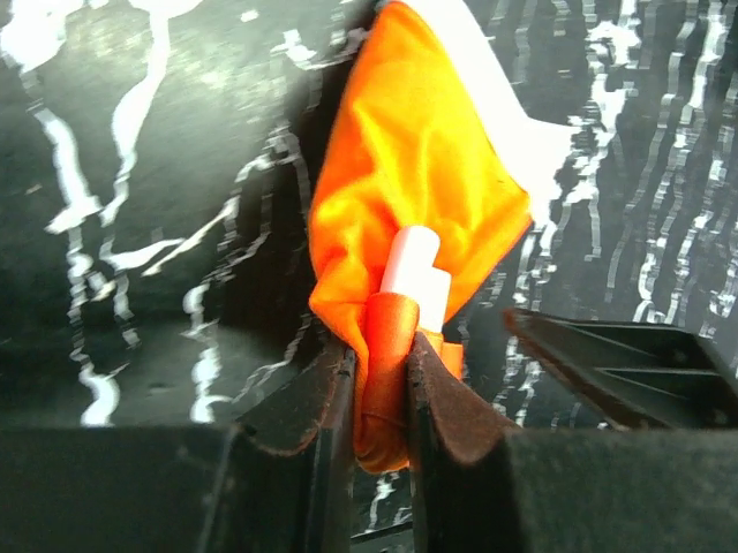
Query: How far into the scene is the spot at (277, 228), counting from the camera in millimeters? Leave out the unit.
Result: 180
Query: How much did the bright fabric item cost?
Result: The photo can't tell us that.
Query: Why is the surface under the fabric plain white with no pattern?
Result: It isn't; it's dark with white streaks.
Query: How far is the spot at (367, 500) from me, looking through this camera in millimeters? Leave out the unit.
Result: 241
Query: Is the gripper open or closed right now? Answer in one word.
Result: Closed
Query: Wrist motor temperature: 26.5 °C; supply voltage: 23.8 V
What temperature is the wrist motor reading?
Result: 26.5 °C
